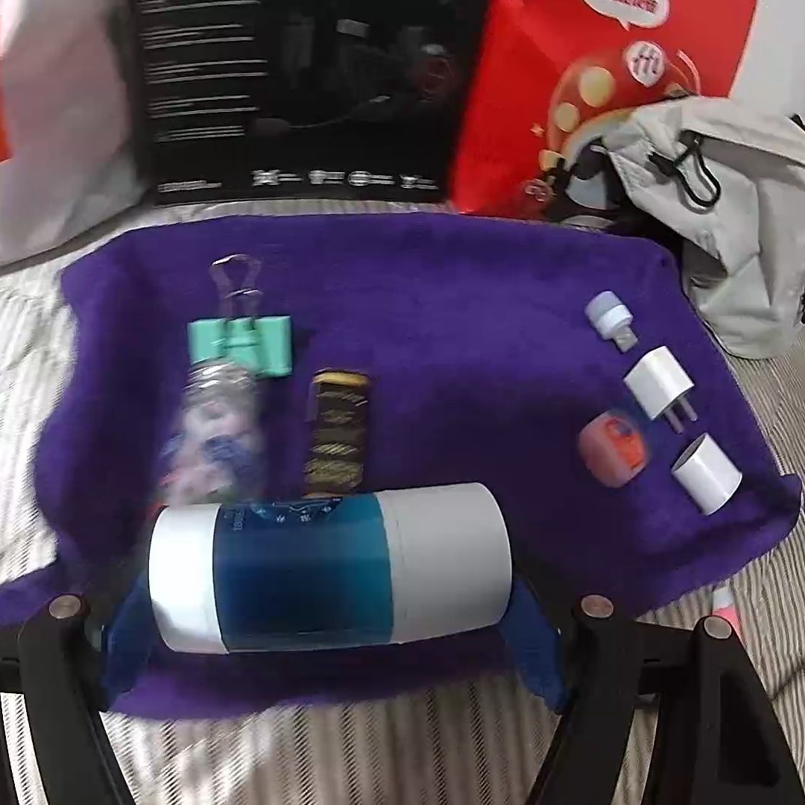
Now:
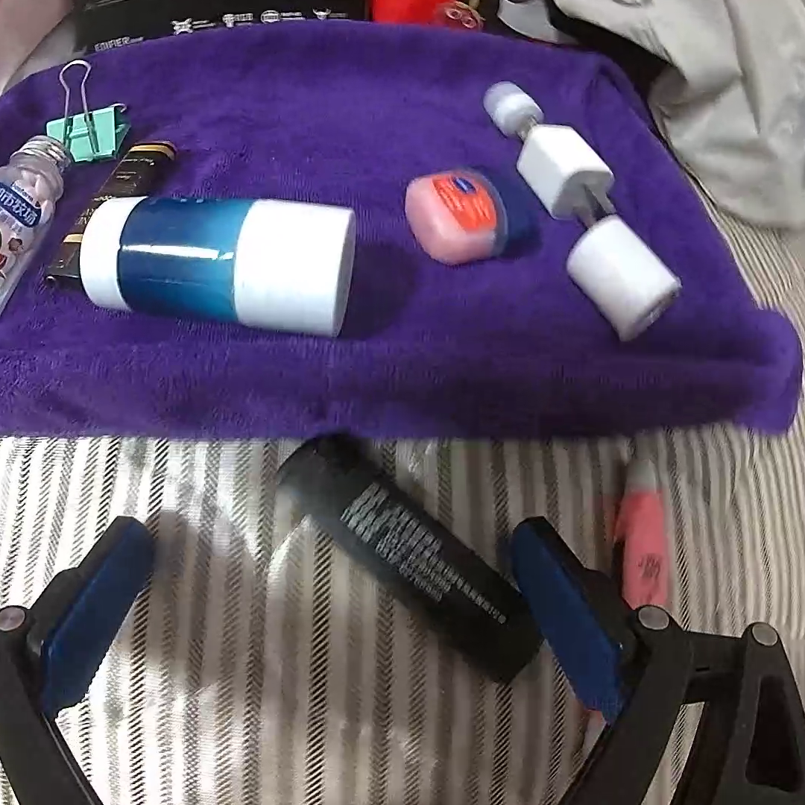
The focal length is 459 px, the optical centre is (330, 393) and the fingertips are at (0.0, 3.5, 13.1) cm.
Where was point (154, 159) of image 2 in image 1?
[358, 392]
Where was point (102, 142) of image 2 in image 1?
[273, 358]
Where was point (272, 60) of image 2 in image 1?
[412, 256]
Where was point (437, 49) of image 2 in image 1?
[547, 250]
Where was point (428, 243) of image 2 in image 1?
[602, 475]
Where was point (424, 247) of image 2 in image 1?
[596, 476]
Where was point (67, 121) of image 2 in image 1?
[221, 324]
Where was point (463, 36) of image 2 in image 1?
[562, 235]
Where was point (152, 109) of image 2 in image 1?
[293, 303]
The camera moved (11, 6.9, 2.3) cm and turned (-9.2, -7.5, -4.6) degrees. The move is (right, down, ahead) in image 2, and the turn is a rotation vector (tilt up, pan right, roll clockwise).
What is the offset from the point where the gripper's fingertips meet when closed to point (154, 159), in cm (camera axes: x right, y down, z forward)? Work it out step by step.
Same point in image 1: (358, 392)
Lens distortion: too large to triangulate
Depth: about 16.1 cm
Right of the camera: about -7.2 cm
Down from the camera: about -9.6 cm
Offset = (right, down, depth) - fingertips = (-7.2, -9.6, 16.1) - (0.0, 3.5, 13.1) = (-7.2, -13.1, 3.0) cm
Between the fingers? no
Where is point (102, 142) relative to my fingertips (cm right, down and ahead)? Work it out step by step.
Same point in image 1: (273, 358)
Lens distortion: too large to triangulate
Depth: about 17.2 cm
Right of the camera: about -10.7 cm
Down from the camera: about -11.8 cm
Offset = (right, down, depth) - fingertips = (-10.7, -11.8, 17.2) - (0.0, 3.5, 13.1) = (-10.7, -15.3, 4.1) cm
Between the fingers? no
